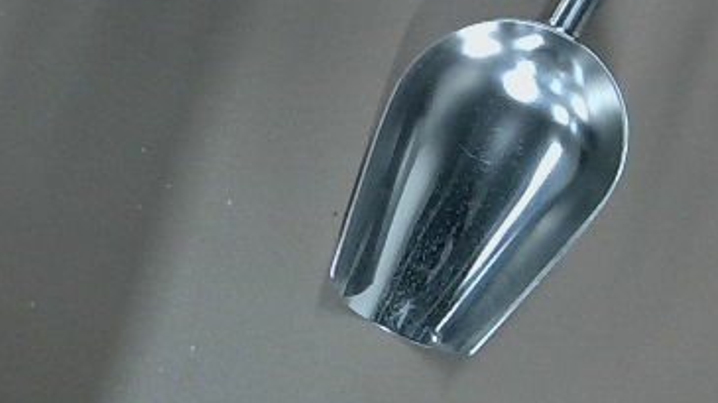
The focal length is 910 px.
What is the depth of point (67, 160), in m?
0.388
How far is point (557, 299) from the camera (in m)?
0.404
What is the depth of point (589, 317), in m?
0.405
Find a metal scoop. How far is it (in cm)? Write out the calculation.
Pixel: (500, 142)
Edge pixels: (471, 27), (624, 153)
Size in pixels = sqrt((624 - 471)**2 + (153 - 27)**2) = 198 px
Real size ~ 8.0 cm
Depth = focal length * real size / size in pixels = 910 * 8.0 / 198 = 36.8 cm
